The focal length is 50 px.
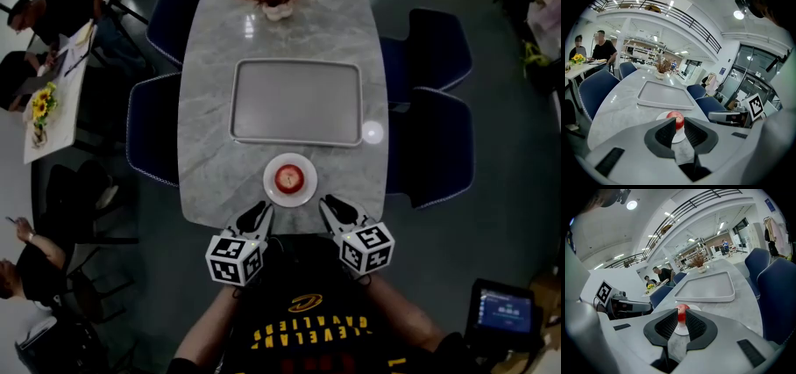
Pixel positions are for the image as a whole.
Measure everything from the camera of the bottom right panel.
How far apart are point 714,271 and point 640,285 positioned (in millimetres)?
2986

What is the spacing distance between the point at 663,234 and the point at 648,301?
157.58 inches

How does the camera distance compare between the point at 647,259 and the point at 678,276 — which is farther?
the point at 647,259

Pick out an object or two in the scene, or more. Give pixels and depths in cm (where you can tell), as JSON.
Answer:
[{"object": "plate", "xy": [693, 308]}, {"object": "apple", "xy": [682, 312], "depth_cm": 18.6}]

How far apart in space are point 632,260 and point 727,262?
574.5 centimetres

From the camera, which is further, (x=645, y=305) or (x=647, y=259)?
(x=647, y=259)

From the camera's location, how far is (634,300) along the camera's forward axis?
1.825m

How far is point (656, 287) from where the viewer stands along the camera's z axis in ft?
4.138

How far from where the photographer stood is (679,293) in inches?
17.60

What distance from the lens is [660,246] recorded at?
9.401 ft

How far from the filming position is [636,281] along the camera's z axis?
223.9 centimetres

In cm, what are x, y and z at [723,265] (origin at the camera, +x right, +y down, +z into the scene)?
(49.0, -20.0, 52.0)

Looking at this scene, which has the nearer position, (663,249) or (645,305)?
(645,305)

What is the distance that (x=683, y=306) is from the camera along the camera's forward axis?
0.678 ft

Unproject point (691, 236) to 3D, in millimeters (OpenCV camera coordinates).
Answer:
(811, -3421, 3325)

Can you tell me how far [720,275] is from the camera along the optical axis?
1.160 feet

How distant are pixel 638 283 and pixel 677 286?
2.600m

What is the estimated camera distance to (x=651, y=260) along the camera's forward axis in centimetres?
395.1
